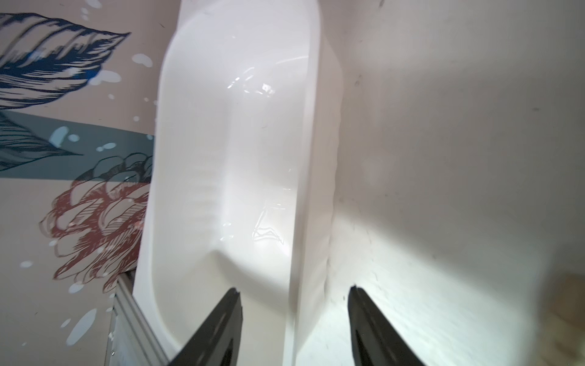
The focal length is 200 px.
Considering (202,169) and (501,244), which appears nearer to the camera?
(501,244)

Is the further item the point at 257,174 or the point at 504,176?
the point at 257,174

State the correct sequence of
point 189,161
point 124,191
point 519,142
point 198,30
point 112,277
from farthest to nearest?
1. point 112,277
2. point 124,191
3. point 189,161
4. point 198,30
5. point 519,142

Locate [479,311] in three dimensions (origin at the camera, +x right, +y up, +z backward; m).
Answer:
(0.101, -0.066, -0.112)

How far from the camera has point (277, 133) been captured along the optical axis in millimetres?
189

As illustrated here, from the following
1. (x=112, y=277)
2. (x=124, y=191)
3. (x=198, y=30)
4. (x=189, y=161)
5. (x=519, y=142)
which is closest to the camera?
(x=519, y=142)

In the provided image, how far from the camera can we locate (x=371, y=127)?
145 millimetres

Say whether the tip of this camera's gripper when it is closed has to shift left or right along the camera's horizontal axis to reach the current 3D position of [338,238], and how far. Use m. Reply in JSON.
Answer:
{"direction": "right", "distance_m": 0.033}

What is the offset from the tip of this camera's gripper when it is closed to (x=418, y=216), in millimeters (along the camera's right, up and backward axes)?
(77, 30, -33)

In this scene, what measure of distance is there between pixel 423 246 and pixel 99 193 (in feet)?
1.529

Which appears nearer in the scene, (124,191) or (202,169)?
(202,169)

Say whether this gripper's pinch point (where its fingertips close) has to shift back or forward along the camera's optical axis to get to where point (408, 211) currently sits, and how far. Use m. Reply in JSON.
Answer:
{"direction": "forward", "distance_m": 0.036}

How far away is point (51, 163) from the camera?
0.296 metres

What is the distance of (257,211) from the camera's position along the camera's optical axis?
200 mm

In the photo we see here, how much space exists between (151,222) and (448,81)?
0.805ft

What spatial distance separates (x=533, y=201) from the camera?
0.101 metres

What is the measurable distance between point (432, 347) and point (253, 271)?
0.147m

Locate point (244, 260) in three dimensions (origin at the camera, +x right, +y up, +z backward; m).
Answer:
(-0.050, -0.076, -0.210)

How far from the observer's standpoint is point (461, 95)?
11.8cm

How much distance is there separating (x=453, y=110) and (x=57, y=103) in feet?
1.491

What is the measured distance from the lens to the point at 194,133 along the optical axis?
20.2cm

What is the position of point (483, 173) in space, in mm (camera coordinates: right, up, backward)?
(104, 4, -112)

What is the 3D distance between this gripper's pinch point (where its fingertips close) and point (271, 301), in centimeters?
10.8

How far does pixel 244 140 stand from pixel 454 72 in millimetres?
172

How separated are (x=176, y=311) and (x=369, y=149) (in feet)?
0.675

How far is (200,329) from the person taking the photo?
70 mm

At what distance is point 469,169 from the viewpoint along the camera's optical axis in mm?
115
